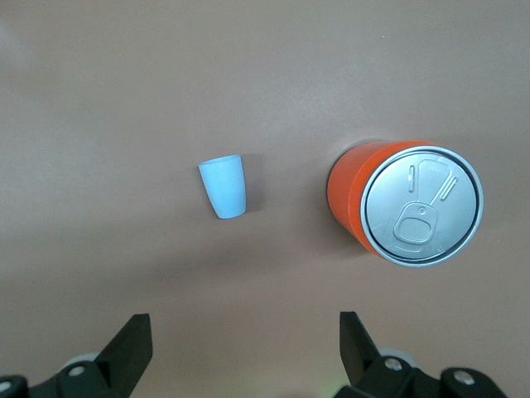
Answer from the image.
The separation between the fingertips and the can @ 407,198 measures 0.33 m.
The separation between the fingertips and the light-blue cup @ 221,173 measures 0.42 m.
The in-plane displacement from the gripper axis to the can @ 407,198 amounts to 0.20 m to the right and 0.03 m up.
